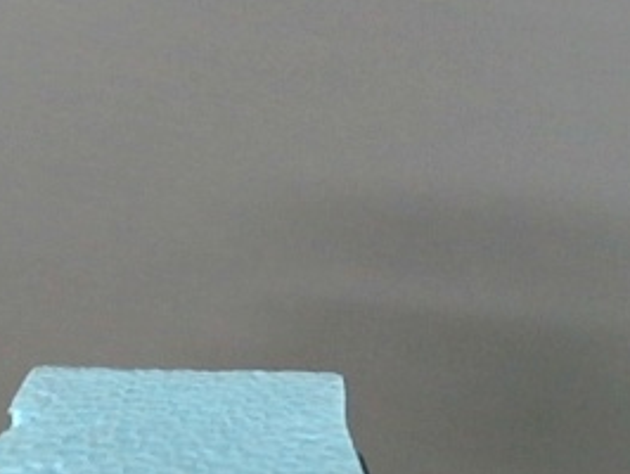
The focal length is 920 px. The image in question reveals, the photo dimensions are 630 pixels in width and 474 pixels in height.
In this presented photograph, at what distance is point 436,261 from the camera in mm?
419

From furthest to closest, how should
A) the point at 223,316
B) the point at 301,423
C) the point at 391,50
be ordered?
the point at 223,316, the point at 391,50, the point at 301,423

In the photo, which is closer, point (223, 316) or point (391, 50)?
point (391, 50)

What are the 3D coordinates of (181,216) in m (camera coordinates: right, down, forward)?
(-0.059, -0.009, 0.401)

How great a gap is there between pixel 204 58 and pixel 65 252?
0.106 m

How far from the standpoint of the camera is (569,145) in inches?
16.14

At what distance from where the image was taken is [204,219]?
0.403 metres

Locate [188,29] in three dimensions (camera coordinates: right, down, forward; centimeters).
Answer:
(-5.4, -8.7, 37.9)

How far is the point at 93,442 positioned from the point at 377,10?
0.285m

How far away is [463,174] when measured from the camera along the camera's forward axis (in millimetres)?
409

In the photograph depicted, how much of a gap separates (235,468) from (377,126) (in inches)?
11.16

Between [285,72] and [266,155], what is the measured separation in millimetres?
37

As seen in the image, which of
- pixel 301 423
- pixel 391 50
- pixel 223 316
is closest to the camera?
pixel 301 423

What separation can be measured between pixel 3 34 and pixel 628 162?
27.6 cm

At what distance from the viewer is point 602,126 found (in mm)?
409

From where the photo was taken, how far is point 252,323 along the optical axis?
0.418 metres

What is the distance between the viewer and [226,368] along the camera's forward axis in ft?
1.387

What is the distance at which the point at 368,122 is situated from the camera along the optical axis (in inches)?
15.68

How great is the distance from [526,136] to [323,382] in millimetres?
268

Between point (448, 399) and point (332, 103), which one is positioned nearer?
point (332, 103)

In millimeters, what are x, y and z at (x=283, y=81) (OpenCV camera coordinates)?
(-14, -66, 389)

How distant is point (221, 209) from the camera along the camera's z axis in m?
0.402
